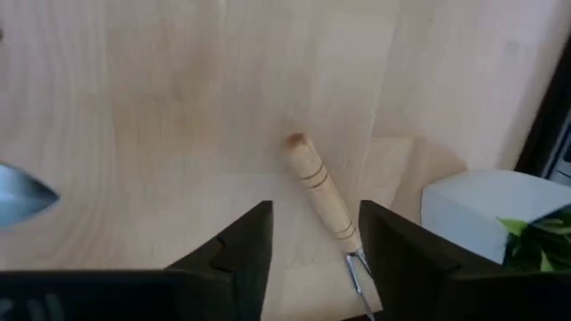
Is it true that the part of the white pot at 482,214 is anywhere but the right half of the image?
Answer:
No
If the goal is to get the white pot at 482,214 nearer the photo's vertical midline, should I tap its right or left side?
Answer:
Right
